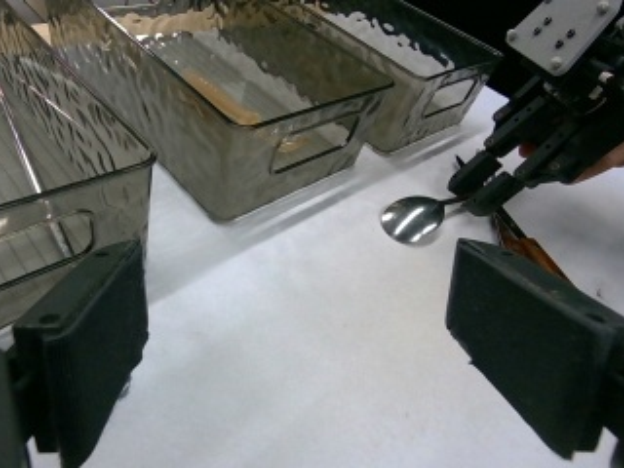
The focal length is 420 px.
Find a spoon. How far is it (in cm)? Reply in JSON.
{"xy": [412, 215], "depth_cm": 32.2}
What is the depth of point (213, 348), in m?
0.22
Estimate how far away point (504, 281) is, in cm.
8.2
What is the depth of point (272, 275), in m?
0.26
